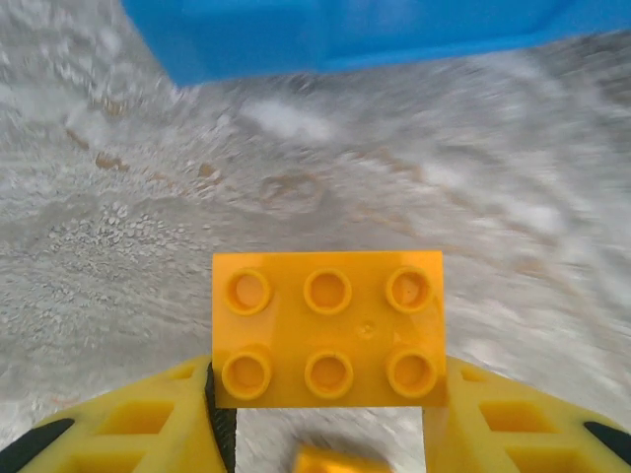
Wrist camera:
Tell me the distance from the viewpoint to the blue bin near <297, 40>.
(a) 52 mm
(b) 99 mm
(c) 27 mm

b

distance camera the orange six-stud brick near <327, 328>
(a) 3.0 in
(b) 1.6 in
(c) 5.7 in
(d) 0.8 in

a

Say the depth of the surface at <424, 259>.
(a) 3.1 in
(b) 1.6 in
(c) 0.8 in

a

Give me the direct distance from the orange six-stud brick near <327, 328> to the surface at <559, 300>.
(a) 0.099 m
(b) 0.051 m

a

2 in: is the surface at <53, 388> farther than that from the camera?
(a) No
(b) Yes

b

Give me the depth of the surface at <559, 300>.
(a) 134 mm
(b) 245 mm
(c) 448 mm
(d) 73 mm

a

